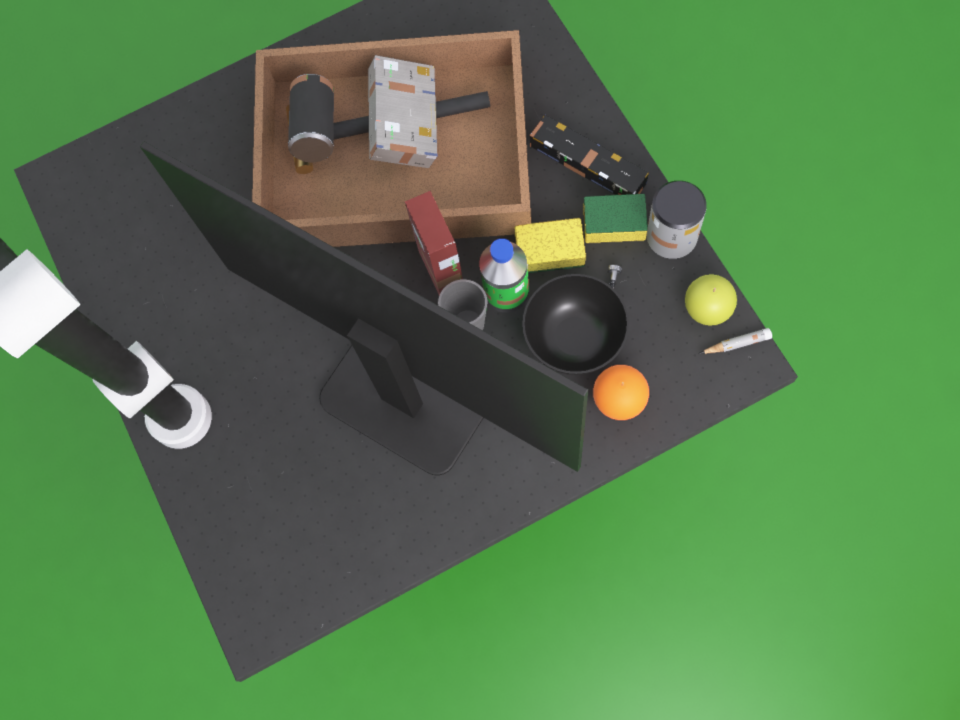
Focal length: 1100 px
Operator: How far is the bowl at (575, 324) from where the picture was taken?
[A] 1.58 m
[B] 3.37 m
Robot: A
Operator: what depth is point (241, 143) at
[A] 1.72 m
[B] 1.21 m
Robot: A
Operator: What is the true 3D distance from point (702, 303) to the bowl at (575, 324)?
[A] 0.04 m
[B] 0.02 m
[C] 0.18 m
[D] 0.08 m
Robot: C
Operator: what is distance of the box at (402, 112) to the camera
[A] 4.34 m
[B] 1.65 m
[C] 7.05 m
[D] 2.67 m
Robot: B
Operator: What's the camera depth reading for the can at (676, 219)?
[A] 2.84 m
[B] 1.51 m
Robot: B
